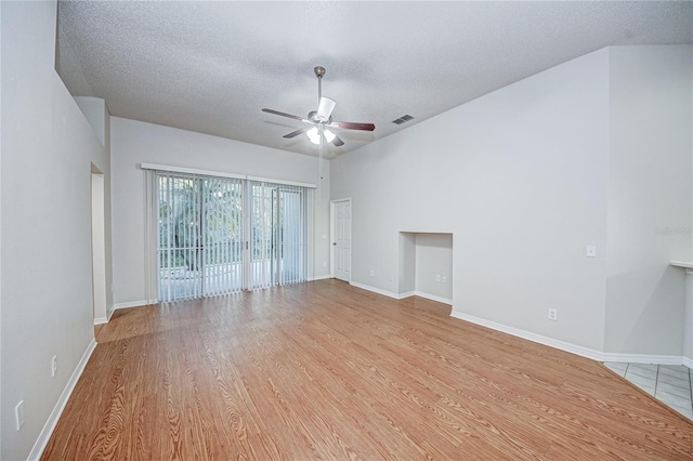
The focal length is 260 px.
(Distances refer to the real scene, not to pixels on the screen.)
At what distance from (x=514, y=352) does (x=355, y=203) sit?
3.94 metres

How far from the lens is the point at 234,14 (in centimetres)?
218

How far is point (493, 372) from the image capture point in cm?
243

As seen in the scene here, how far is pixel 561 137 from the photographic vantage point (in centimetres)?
288

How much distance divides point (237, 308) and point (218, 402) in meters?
2.32

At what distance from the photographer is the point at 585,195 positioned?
8.96 ft

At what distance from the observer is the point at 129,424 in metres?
1.78

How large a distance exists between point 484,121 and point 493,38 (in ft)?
4.09

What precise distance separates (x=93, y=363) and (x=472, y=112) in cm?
530

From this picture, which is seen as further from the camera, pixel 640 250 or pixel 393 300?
pixel 393 300

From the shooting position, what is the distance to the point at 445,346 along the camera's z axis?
9.70 ft

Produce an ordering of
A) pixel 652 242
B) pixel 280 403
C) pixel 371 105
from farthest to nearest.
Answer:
pixel 371 105, pixel 652 242, pixel 280 403

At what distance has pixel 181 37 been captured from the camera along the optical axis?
2443 millimetres

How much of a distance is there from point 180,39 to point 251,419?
332 cm

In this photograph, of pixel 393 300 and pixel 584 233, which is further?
pixel 393 300

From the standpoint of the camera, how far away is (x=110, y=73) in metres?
3.00

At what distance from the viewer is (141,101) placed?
12.0ft

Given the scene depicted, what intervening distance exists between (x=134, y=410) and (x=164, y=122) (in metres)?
4.29

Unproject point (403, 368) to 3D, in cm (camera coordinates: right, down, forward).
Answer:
(54, 132, 250)

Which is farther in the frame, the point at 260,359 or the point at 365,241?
the point at 365,241

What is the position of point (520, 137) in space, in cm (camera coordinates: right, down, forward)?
(213, -113, 320)

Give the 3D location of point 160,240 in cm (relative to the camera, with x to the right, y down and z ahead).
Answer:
(-319, 18, 449)

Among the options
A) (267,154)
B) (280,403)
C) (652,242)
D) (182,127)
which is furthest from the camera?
(267,154)
